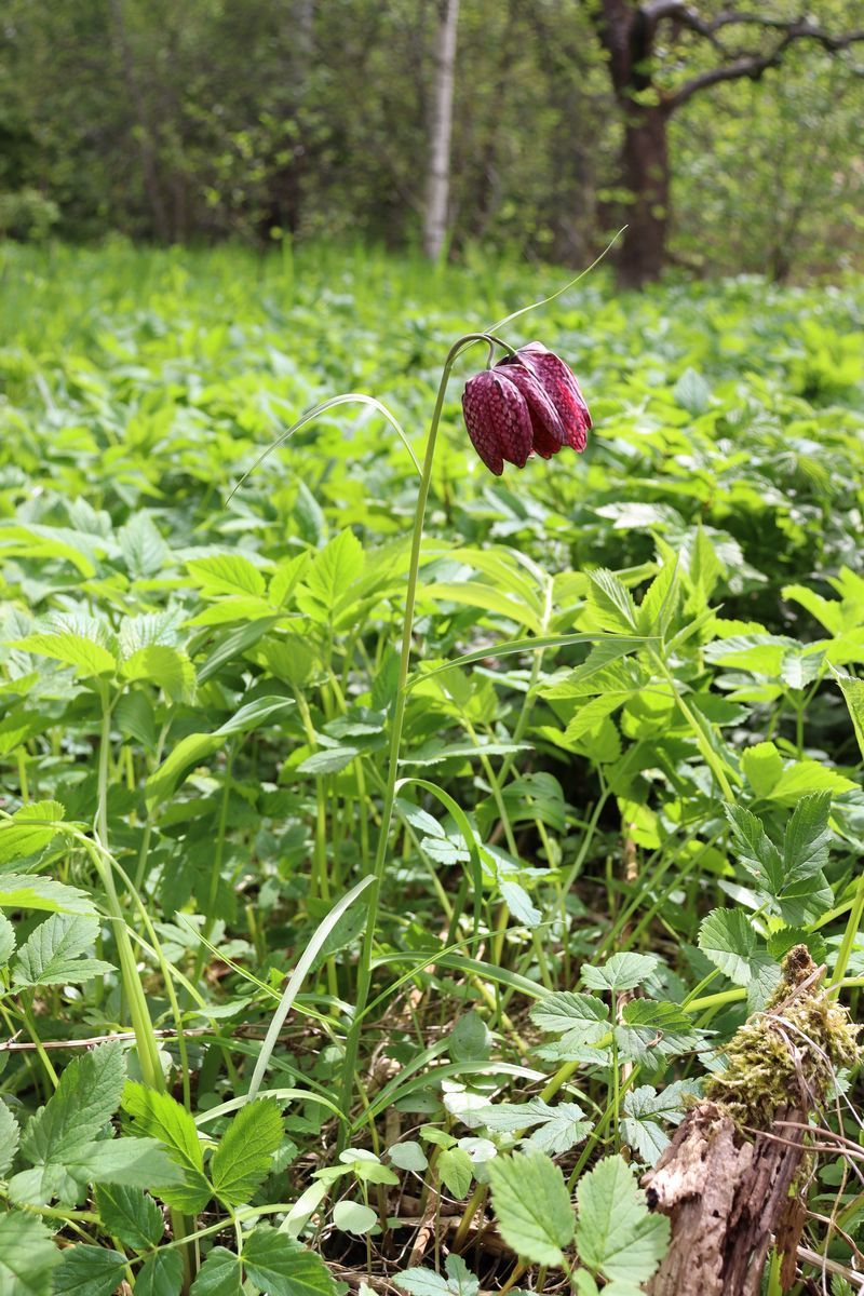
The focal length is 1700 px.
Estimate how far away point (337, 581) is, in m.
0.671
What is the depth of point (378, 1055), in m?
0.652
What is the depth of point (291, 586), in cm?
66.9
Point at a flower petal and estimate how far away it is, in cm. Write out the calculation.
Position in the image: (557, 390)
Opposite edges: (528, 342), (586, 439)
Apparent size = sqrt((586 - 528)^2 + (439 - 342)^2) = 113 px
Real size: about 3.7 cm
Distance from the camera = focal length * real size / apparent size = 1700 * 3.7 / 113 = 55.7 cm
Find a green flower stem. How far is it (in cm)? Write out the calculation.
Position in the image: (397, 734)
Opposite edges: (339, 1143), (469, 333)
Apparent size = sqrt((469 - 339)^2 + (1143 - 333)^2) = 820 px
Real size: about 27.4 cm
Distance from the camera = focal length * real size / apparent size = 1700 * 27.4 / 820 = 56.8 cm
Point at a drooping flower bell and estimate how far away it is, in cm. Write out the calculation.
Position in the image: (525, 408)
Opposite edges: (468, 433), (578, 383)
Apparent size = sqrt((578 - 468)^2 + (433 - 383)^2) = 121 px
Real size: about 3.8 cm
Distance from the camera = focal length * real size / apparent size = 1700 * 3.8 / 121 = 53.4 cm
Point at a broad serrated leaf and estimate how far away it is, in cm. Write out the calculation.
Position in the image: (70, 1123)
Opposite edges: (27, 1200), (115, 1043)
Apparent size = sqrt((115 - 27)^2 + (1200 - 1043)^2) = 180 px
Real size: about 5.1 cm
Distance from the camera = focal length * real size / apparent size = 1700 * 5.1 / 180 = 48.2 cm
